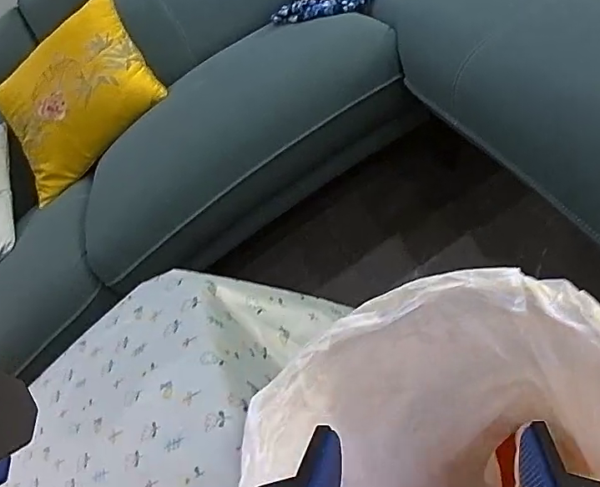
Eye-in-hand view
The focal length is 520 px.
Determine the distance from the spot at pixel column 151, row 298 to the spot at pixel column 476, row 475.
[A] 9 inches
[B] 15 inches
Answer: B
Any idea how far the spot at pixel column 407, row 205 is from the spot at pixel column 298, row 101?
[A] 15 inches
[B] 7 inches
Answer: A
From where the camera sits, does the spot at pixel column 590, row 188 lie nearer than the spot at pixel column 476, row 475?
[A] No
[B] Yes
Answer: A
